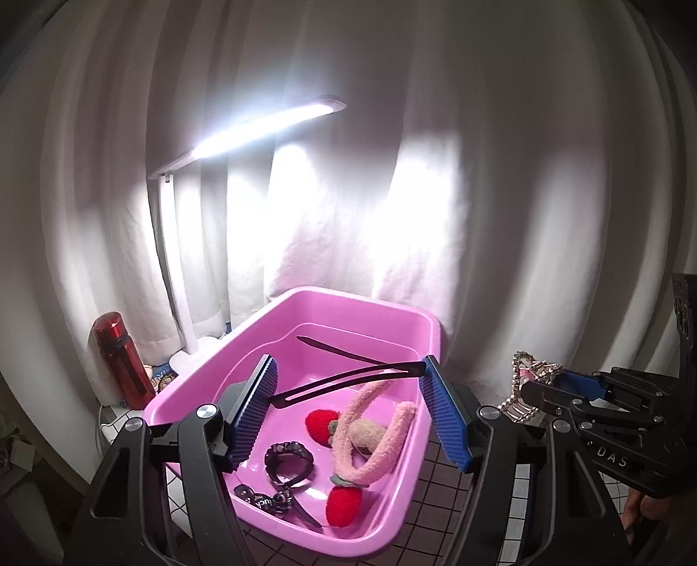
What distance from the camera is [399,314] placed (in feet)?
1.350

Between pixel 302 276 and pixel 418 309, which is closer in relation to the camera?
pixel 418 309

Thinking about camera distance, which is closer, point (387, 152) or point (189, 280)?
point (387, 152)

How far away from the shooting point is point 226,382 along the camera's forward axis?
11.91 inches

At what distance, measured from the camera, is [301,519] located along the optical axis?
0.824ft

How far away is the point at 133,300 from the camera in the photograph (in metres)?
0.399

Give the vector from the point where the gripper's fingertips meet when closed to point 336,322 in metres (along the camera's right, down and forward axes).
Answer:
(-0.020, 0.018, 0.324)

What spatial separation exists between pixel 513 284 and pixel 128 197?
64.4 cm

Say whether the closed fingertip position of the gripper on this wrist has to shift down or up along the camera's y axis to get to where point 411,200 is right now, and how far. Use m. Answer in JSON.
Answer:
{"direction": "up", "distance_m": 0.156}

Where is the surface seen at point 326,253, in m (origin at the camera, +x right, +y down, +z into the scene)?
(-0.037, -0.064, 0.446)

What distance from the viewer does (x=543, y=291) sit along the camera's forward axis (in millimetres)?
302

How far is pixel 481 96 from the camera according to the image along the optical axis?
249mm

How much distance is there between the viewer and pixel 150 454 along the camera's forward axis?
5.4 centimetres

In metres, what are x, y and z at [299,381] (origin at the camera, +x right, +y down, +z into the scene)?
(-0.092, 0.172, 0.487)

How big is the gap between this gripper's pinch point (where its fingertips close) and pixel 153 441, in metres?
0.096

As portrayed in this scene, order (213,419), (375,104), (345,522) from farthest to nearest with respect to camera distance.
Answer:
(375,104)
(345,522)
(213,419)

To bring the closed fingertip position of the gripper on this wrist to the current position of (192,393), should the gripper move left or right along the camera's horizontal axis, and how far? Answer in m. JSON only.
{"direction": "left", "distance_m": 0.172}

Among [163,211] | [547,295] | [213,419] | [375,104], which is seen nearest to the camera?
[213,419]

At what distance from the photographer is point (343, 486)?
266 mm

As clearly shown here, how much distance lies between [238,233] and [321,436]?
0.397 meters

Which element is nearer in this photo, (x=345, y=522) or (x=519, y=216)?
(x=345, y=522)

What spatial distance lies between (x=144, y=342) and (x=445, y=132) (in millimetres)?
653

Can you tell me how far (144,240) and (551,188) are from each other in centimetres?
64.0

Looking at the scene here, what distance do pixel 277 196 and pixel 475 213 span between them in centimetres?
28.3

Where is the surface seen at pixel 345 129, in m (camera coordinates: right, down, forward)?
(-0.004, -0.246, 0.354)

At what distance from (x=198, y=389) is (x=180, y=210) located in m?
0.337

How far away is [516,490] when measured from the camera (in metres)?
0.269
